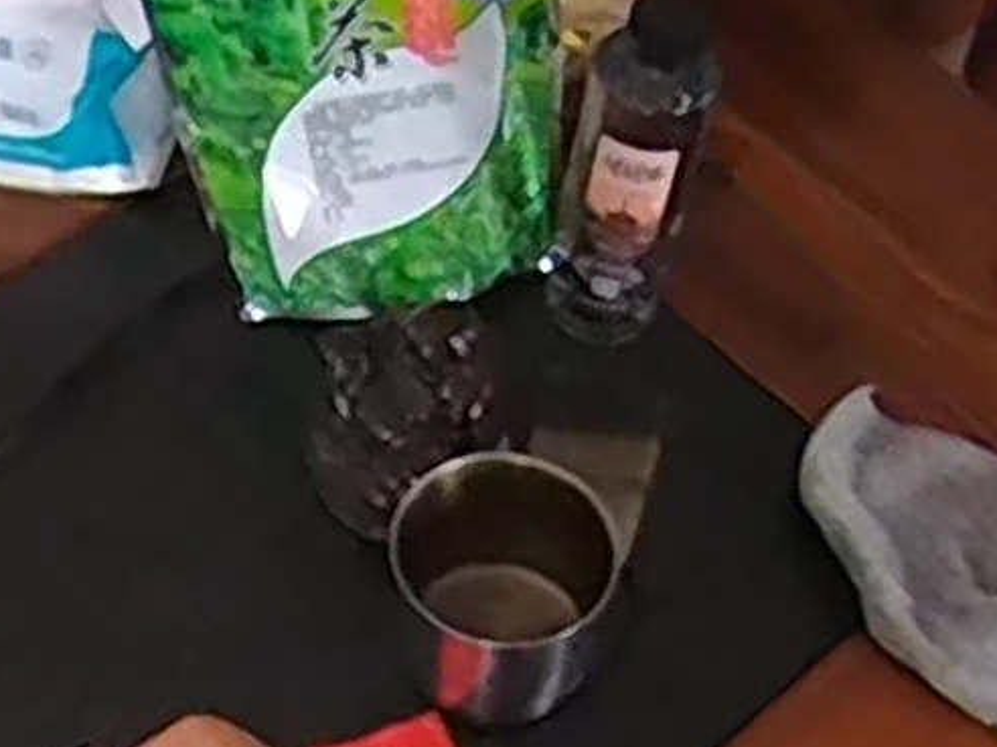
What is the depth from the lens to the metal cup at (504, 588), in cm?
63.7
